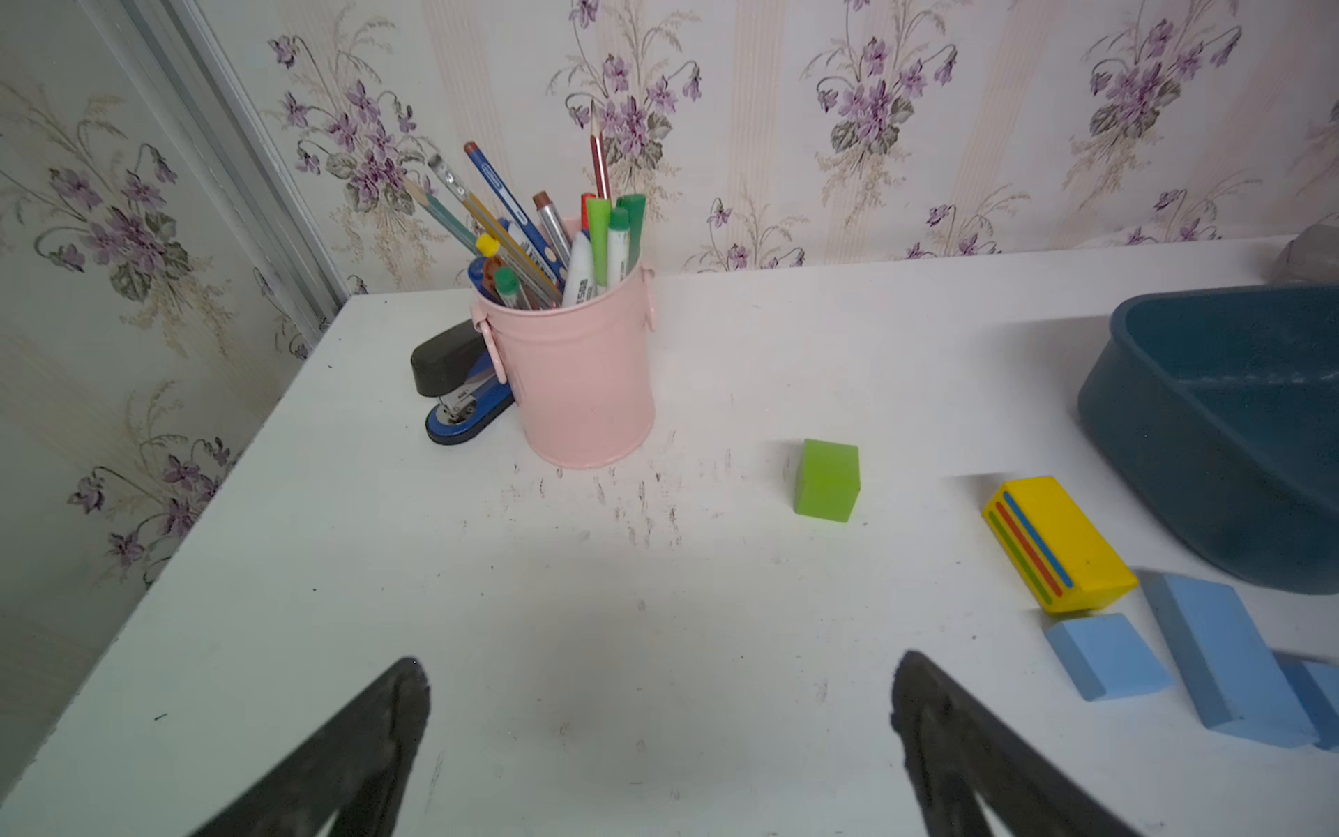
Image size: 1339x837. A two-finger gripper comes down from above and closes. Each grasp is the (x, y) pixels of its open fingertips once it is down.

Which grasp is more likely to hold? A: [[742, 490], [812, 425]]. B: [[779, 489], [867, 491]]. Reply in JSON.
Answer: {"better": "B", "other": "slips"}

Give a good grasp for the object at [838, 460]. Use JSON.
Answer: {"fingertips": [[776, 481], [869, 498]]}

